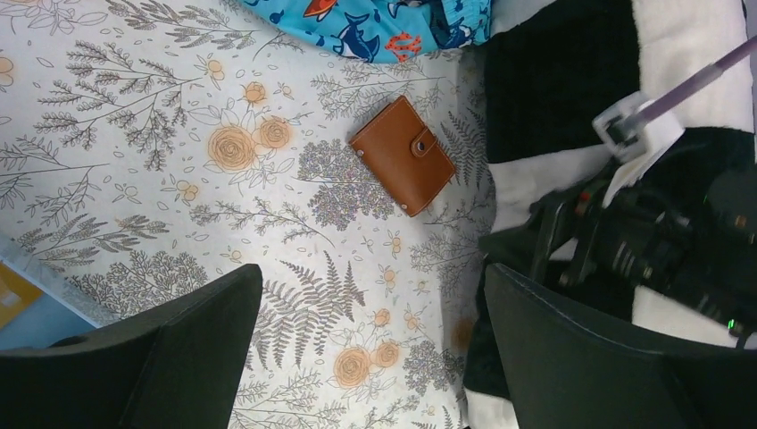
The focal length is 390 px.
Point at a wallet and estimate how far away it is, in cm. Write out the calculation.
Position in the image: (395, 143)
Edge pixels: (375, 117), (436, 196)
Size in the image = sqrt((436 - 375)**2 + (196 - 117)**2) = 100 px
True size ~ 10.5 cm
Depth = focal length * true size / size in the image = 390 * 10.5 / 100 = 41.0 cm
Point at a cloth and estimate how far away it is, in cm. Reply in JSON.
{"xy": [371, 30], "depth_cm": 39.4}
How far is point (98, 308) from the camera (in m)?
0.275
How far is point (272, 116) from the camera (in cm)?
35.2
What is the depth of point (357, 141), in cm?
37.7
